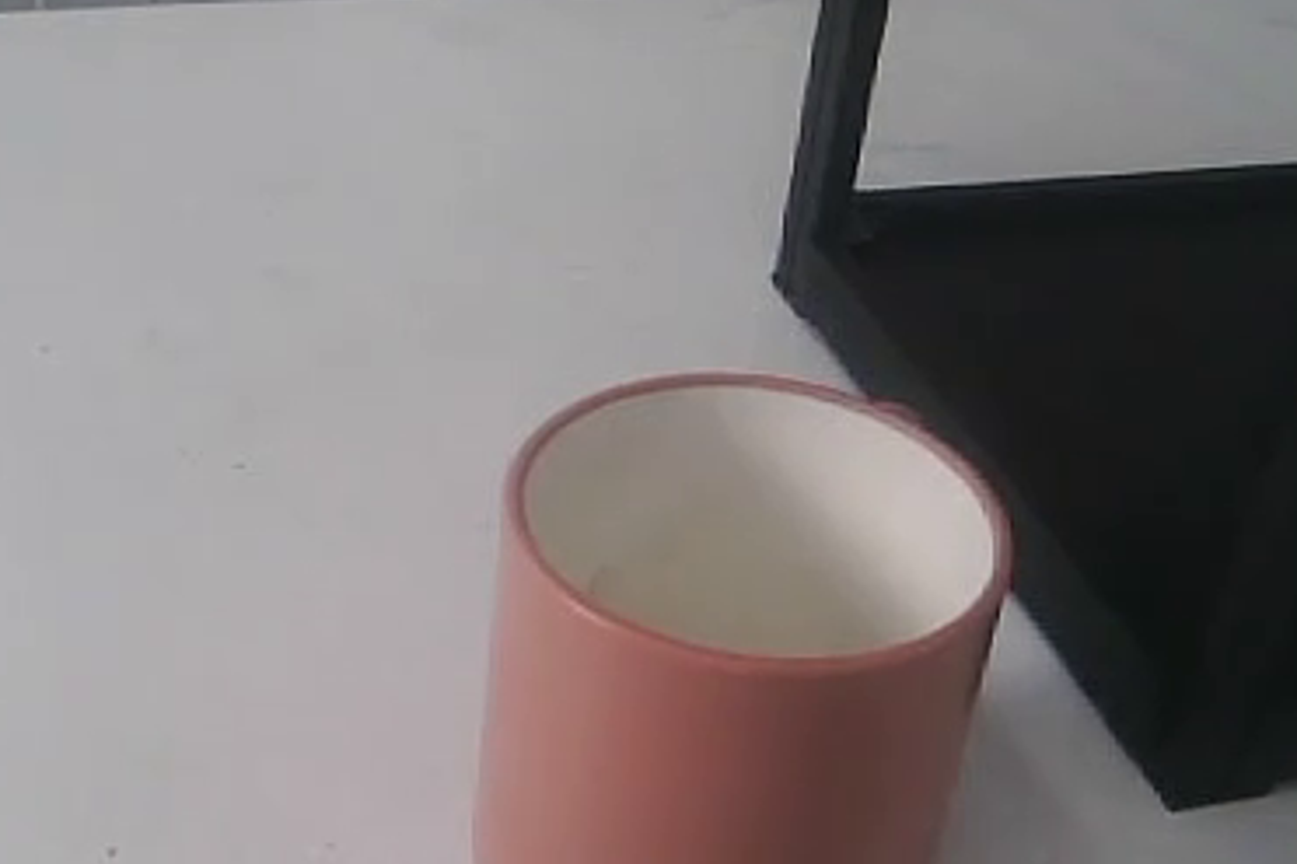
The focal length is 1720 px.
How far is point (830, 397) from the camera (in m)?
0.298
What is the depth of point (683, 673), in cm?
24.4
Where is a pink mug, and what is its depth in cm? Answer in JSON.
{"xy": [739, 708], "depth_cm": 24.6}
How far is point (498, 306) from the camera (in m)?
0.507
